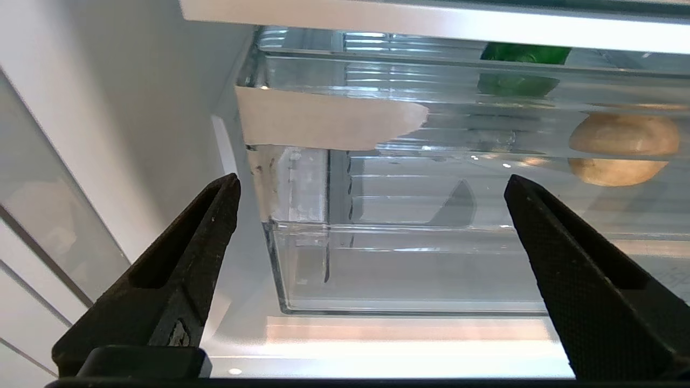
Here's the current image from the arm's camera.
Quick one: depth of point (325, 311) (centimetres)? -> About 20.2 cm.
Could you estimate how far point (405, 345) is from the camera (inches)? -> I'd say 7.7 in.
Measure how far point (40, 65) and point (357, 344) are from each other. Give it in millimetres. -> Best guess: 177 mm.
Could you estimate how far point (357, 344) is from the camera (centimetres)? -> About 19.3 cm.
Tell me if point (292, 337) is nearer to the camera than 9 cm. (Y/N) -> N.
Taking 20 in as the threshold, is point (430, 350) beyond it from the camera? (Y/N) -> N.
